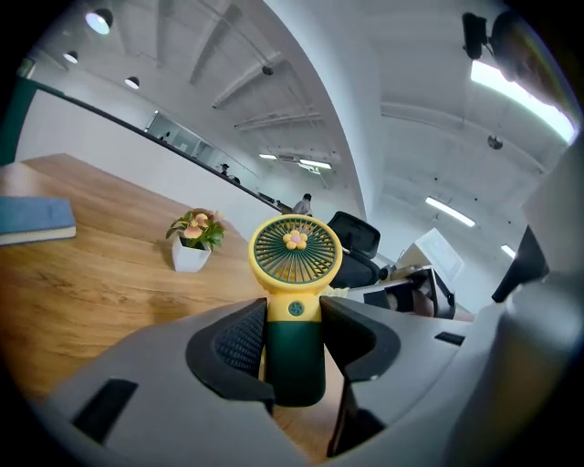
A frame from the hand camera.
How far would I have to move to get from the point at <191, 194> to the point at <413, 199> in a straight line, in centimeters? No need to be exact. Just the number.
508

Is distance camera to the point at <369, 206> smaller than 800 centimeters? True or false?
true

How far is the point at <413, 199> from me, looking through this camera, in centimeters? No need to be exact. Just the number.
333

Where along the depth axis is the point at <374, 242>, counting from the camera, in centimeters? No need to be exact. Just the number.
73

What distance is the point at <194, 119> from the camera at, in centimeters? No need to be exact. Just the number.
329

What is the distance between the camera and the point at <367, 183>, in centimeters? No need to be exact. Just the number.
265

